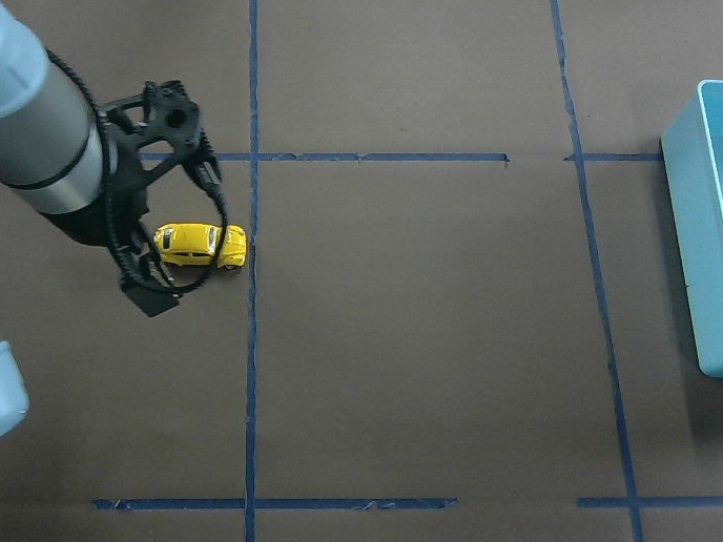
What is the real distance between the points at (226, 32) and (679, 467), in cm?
73.7
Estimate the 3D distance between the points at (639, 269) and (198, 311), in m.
0.513
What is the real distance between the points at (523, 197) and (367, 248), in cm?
20.4
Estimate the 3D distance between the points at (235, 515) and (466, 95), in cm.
57.6
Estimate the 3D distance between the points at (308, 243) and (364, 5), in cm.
34.9
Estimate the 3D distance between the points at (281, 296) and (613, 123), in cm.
47.8
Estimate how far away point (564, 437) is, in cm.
78.6
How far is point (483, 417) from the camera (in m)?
0.791
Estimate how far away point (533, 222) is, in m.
0.874
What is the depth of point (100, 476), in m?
0.765
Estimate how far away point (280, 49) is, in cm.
95.2
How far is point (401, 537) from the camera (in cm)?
74.7
